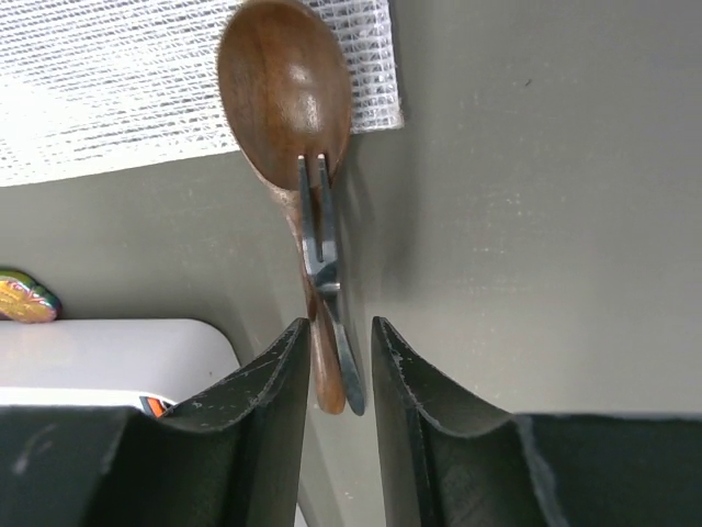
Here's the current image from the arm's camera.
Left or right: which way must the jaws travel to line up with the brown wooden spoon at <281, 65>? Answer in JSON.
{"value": "left"}
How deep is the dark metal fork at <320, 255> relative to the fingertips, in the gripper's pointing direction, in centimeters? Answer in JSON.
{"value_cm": 0.7}
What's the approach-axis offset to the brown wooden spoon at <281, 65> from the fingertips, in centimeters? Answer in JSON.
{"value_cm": 2.8}
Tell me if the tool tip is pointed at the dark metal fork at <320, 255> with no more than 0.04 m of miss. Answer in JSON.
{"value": true}
